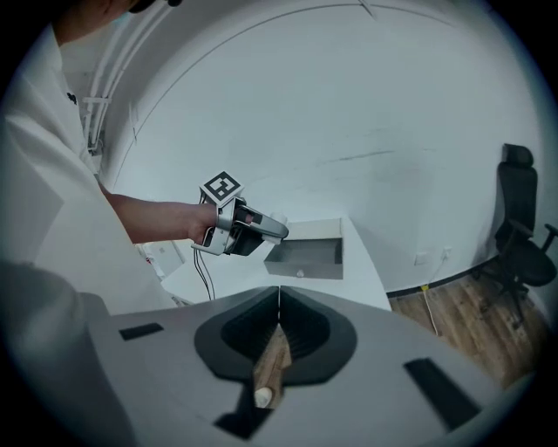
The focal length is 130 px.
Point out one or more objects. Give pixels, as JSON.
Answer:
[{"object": "box", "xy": [308, 259]}, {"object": "thin wooden stick", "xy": [270, 365]}]

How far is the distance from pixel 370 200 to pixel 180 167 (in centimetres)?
121.4

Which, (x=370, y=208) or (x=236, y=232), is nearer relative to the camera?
(x=236, y=232)

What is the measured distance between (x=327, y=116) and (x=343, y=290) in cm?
68.5

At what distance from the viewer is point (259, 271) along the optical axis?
39.0cm

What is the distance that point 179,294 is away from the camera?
347 mm

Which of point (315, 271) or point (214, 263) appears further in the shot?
point (214, 263)

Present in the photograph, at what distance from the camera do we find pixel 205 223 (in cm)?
21.0

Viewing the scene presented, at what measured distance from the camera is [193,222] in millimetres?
202

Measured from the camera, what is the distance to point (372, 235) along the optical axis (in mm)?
629

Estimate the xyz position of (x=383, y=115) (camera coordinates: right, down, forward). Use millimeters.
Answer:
(478, -493, 414)

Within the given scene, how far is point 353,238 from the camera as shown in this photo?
41.0 centimetres

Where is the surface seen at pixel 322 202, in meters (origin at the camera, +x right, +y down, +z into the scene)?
(0.216, -0.098, 0.650)

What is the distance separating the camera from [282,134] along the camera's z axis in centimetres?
56.1

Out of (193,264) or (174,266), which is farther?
(174,266)

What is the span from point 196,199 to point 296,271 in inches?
33.66

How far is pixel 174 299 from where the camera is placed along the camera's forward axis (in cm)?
36.4

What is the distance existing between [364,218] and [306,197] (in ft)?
1.058
